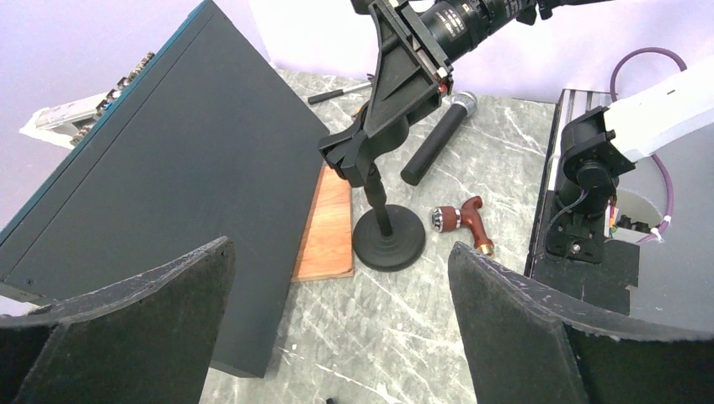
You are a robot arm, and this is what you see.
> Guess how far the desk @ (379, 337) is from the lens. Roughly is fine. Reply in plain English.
The camera sees the desk @ (379, 337) at a depth of 0.47 m.
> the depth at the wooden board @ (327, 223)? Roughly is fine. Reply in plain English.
The distance between the camera and the wooden board @ (327, 223) comes out to 0.58 m.
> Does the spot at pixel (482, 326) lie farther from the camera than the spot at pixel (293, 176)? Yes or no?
No.
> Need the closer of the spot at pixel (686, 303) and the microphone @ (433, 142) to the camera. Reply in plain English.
Between the spot at pixel (686, 303) and the microphone @ (433, 142), the one closer to the camera is the spot at pixel (686, 303).
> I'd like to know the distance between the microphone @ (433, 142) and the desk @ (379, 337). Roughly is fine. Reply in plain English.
The distance from the microphone @ (433, 142) to the desk @ (379, 337) is 0.35 m.
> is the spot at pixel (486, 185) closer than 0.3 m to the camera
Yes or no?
No.
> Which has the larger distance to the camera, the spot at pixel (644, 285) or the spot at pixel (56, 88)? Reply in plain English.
Of the spot at pixel (644, 285) and the spot at pixel (56, 88), the camera is farther from the spot at pixel (56, 88).
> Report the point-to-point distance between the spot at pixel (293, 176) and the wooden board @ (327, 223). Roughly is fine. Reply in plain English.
The Euclidean distance from the spot at pixel (293, 176) to the wooden board @ (327, 223) measures 0.09 m.
